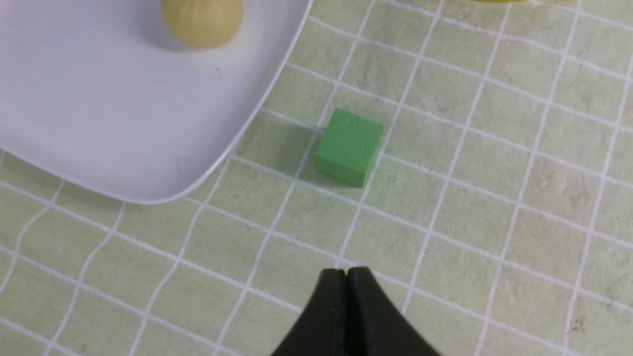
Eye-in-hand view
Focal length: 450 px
### Which of the spot at pixel (617, 96) and the cube at (350, 146) is the camera farther from? Answer in a sentence.
The spot at pixel (617, 96) is further away.

### I'm checking: the spot at pixel (503, 211) further than 70 cm from the camera? Yes or no?
No.

### what depth is the spot at pixel (297, 225) at
(Unit: centimetres) Answer in a sentence.
I'd say 30 cm.

### Give me the range from the camera to the spot at pixel (567, 133). (Unit: centimetres) Answer in a sentence.
It's 31 cm away.

### depth from camera for the spot at pixel (234, 33)
(Unit: centimetres) Tell me briefly.
Around 33 cm.

